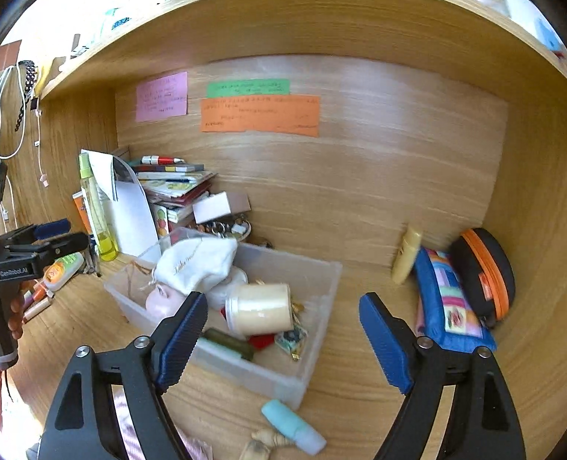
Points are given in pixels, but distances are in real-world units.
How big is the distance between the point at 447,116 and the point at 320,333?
33.4cm

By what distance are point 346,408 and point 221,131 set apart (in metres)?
0.427

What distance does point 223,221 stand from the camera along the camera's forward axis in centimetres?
36.6

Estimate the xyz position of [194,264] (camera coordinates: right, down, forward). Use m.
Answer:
(-0.112, 0.043, 0.271)

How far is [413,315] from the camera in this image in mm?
282

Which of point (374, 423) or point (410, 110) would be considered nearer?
point (374, 423)

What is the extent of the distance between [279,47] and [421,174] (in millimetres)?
274

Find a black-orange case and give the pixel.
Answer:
(485, 271)

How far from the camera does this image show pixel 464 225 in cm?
29.9

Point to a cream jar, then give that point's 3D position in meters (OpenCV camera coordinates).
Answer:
[259,306], at (-0.024, 0.077, 0.219)

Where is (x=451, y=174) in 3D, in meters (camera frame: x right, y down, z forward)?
(0.259, -0.088, 0.275)

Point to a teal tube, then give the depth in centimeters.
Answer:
[293,426], 15.0 centimeters

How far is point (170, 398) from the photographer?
0.169 m

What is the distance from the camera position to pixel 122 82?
0.299 meters

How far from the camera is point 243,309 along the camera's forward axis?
0.711 feet

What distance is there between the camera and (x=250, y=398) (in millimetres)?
185

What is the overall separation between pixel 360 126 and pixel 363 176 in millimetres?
77

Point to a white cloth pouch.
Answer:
(197, 264)

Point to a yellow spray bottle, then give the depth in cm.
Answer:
(95, 209), 31.1 cm

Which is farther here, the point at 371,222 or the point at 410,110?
the point at 371,222

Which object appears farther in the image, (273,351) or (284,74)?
(284,74)

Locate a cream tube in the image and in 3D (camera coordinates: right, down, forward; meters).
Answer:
(407, 257), at (0.190, 0.041, 0.310)

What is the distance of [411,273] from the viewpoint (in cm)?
36.4
